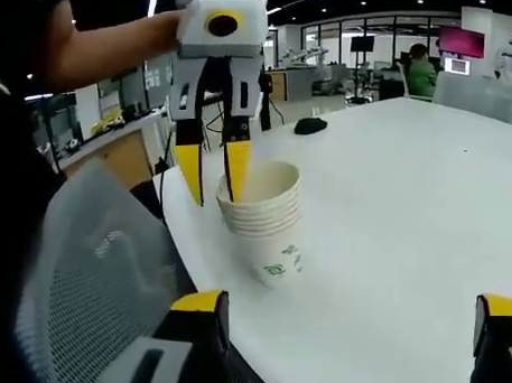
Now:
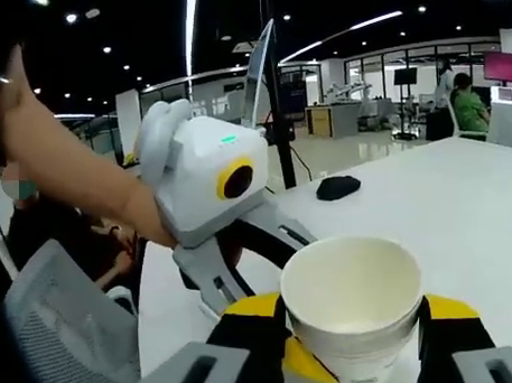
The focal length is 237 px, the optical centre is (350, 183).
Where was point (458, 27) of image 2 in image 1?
[420, 1]
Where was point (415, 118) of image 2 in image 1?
[368, 83]
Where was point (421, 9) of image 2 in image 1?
out of view
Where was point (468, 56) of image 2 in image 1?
[427, 28]
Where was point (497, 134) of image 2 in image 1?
[442, 97]
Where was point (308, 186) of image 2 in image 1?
[282, 127]
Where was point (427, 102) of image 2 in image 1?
[381, 69]
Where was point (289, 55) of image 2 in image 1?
hidden
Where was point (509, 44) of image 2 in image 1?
[469, 21]
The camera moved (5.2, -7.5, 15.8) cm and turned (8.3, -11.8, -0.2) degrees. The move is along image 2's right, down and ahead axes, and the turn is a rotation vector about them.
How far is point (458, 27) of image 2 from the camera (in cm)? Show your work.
In image 1: (420, 1)
Lens distortion: too large to triangulate
Estimated depth ≈ 377.3 cm
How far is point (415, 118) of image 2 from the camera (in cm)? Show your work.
In image 1: (368, 83)
Lens distortion: too large to triangulate
Estimated depth ≈ 454.1 cm
